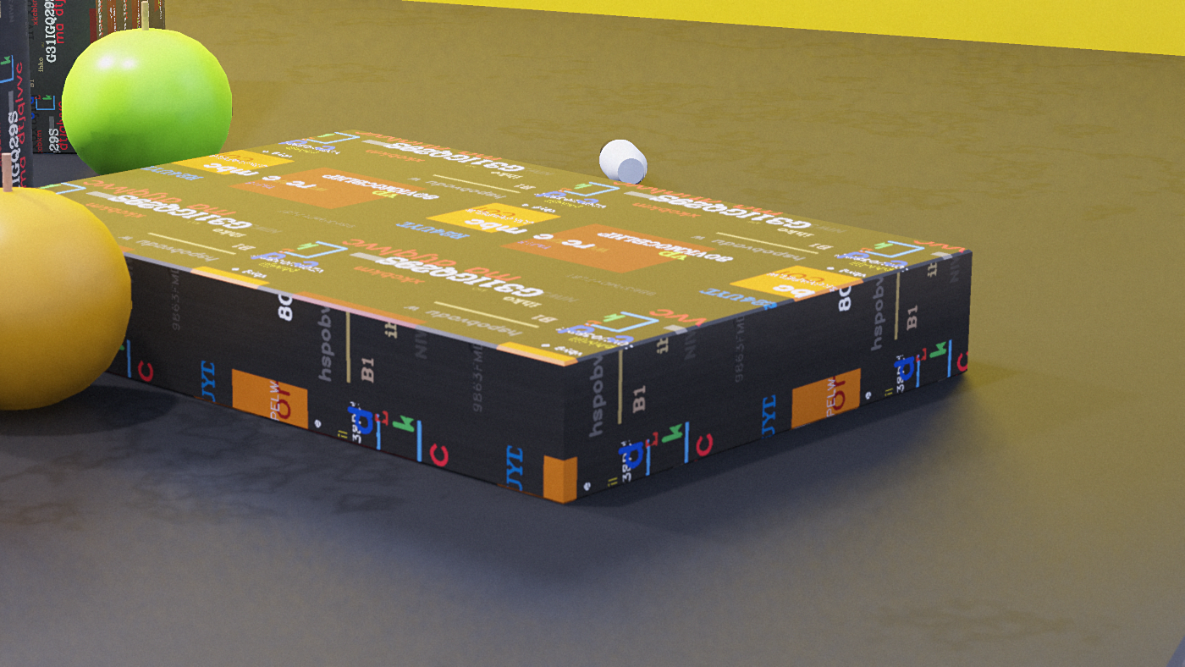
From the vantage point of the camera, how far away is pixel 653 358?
30.42 inches

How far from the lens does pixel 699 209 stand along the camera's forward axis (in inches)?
36.11

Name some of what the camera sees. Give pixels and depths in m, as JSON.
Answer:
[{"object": "plug", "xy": [623, 162], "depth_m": 1.111}]

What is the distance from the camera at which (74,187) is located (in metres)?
0.937

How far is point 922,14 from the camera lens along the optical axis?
1460 mm

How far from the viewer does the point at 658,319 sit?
0.789m

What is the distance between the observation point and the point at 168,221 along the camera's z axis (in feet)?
2.932

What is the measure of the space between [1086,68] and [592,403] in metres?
0.675

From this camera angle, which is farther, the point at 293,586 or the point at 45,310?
the point at 45,310

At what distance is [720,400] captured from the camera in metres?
0.796

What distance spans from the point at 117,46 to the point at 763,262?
334 mm

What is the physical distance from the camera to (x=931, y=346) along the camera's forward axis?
2.834 feet

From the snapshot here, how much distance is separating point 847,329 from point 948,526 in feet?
0.332

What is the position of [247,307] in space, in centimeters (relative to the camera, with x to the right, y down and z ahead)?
(-9.2, -0.7, 82.3)

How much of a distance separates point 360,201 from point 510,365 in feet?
0.581

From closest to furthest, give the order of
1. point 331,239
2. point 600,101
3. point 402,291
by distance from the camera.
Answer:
1. point 402,291
2. point 331,239
3. point 600,101

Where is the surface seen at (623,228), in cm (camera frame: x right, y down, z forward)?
(0.9, -3.0, 89.1)

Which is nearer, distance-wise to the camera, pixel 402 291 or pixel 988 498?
pixel 988 498
